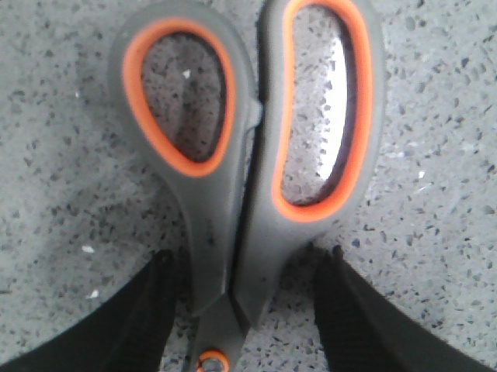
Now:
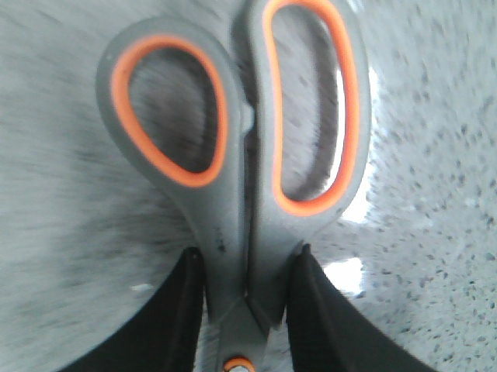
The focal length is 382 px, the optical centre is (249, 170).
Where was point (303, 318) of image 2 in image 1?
on the gripper
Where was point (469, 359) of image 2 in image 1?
[462, 325]
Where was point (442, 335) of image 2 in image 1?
[431, 298]
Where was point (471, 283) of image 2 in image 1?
[467, 240]
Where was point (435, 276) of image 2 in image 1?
[425, 233]
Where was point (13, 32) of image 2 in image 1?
out of view
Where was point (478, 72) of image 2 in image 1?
out of view
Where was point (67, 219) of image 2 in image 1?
[1, 170]
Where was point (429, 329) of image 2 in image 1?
[418, 292]
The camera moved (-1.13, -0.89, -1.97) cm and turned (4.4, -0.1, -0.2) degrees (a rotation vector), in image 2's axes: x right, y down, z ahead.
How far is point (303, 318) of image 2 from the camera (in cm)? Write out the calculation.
Same point in image 1: it moves with the camera, so can't triangulate
Depth ≈ 9.2 cm
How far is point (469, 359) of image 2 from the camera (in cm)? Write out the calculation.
Same point in image 1: (462, 325)
Lens distortion: small
Without the rotation = (462, 325) rotated by (-4.4, 0.1, 0.2) degrees = (470, 361)
Disparity in y = 361 − 359 = 2 px, too small to triangulate
Depth ≈ 14.5 cm
